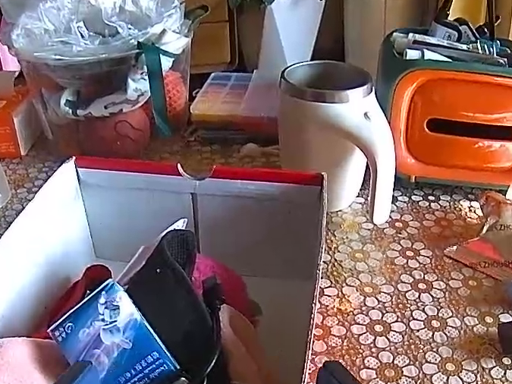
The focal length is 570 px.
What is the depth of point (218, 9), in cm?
166.7
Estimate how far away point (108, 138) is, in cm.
62.6
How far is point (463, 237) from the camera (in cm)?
50.5
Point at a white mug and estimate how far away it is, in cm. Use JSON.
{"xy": [334, 129], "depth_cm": 47.9}
